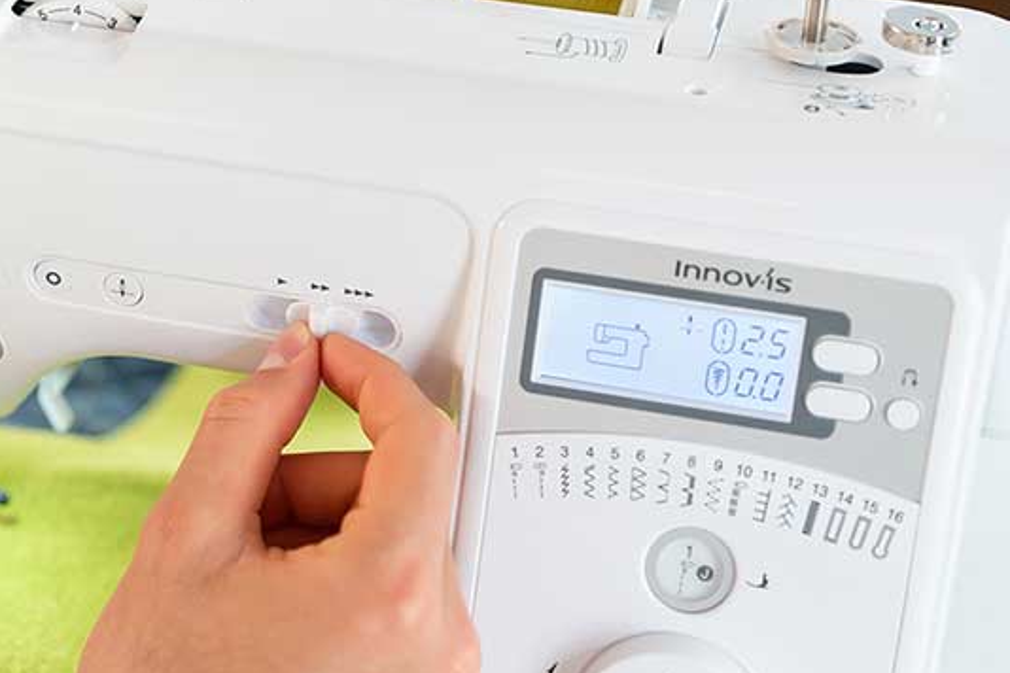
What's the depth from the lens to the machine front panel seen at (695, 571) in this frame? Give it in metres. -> 0.634 m
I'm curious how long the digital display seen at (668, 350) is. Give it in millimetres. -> 57 mm
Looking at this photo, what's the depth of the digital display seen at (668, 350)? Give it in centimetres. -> 62.3 cm
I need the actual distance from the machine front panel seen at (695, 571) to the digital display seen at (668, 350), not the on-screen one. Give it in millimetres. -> 50 mm
